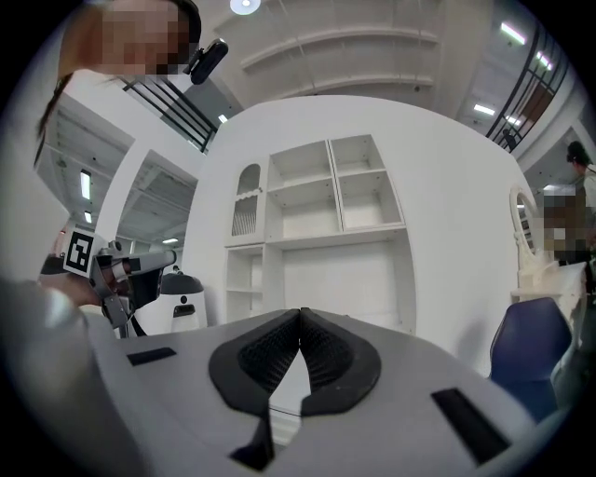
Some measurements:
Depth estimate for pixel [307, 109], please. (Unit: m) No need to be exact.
1.25 meters

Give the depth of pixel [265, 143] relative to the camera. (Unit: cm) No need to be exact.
126 centimeters

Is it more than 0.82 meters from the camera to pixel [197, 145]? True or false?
true

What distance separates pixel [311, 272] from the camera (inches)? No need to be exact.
34 inches

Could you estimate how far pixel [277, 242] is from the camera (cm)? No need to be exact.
73 centimeters

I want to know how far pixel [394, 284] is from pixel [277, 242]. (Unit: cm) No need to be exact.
69 centimeters

